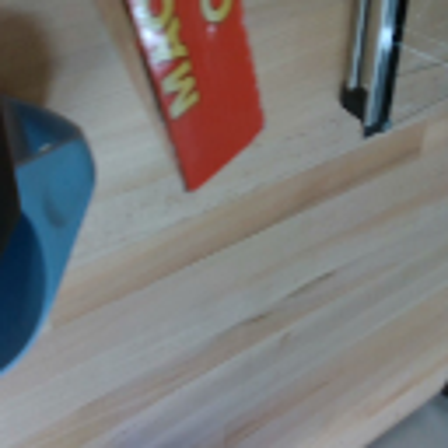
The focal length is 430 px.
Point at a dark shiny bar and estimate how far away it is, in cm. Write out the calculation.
Pixel: (376, 61)
Endpoints: (348, 62), (396, 69)
Apparent size = √((396 - 348)² + (69 - 62)²) = 49 px
True size ≈ 4.0 cm
Depth = focal length · true size / apparent size = 430 · 4.0 / 49 = 35.1 cm
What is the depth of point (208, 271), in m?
0.400
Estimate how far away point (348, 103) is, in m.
0.385
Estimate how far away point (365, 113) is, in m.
0.365
